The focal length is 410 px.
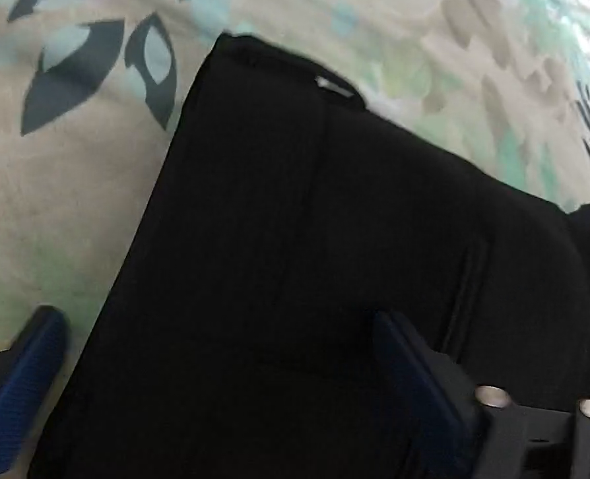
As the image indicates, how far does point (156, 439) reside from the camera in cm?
8.8

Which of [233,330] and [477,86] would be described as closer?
[233,330]

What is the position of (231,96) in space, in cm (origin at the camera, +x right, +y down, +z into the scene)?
(-1.5, -3.6, 9.7)

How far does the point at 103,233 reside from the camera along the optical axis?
11.8 cm

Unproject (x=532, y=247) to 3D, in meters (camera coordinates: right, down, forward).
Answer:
(0.096, 0.006, 0.144)

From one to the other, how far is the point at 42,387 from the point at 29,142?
0.259ft

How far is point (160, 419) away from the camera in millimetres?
89

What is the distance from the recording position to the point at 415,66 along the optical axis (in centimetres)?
20.3

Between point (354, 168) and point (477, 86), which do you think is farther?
point (477, 86)

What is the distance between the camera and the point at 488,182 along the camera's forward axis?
5.48 inches

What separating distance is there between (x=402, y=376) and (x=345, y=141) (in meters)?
0.063

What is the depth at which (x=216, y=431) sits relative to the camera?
94 mm

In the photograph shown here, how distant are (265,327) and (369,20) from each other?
17.5cm

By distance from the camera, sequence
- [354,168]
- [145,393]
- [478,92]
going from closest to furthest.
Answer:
[145,393] < [354,168] < [478,92]

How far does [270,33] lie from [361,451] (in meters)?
0.165

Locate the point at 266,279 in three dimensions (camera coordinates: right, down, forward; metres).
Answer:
(-0.007, 0.010, 0.098)

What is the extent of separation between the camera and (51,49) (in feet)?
0.384

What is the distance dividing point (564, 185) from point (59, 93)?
0.329m

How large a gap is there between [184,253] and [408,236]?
0.210 ft

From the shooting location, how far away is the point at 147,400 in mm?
88

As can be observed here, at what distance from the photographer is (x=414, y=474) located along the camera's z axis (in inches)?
4.57

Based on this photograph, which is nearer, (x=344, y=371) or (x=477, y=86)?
(x=344, y=371)

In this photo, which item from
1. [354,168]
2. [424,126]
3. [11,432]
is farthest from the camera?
[424,126]
